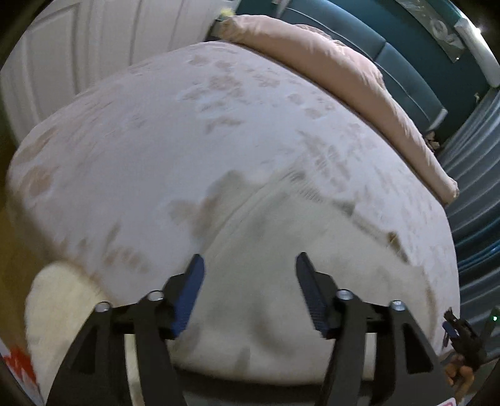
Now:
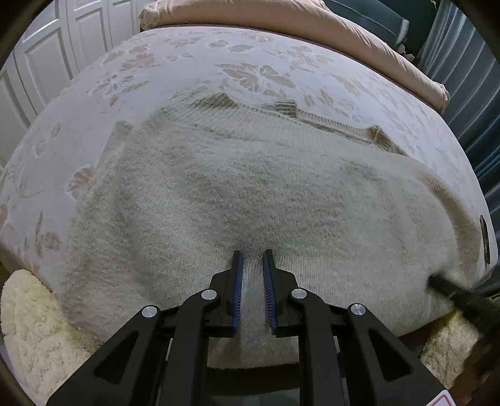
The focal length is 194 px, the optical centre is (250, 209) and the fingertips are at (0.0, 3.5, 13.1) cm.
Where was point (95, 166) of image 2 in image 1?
[198, 206]
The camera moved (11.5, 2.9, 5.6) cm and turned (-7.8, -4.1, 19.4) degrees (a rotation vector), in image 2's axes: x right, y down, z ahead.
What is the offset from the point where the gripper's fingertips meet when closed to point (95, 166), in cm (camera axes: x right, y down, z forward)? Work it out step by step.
In image 1: (198, 206)
Lens distortion: too large to triangulate
Depth ~ 15.0 cm
Right of the camera ~ -16.2 cm
Down from the camera ~ -4.4 cm
Offset = (right, down, depth) - fingertips = (-16.2, -4.4, 15.0) - (0.0, 3.5, 13.1) = (-16.2, -7.9, 1.9) cm
Between the fingers? no
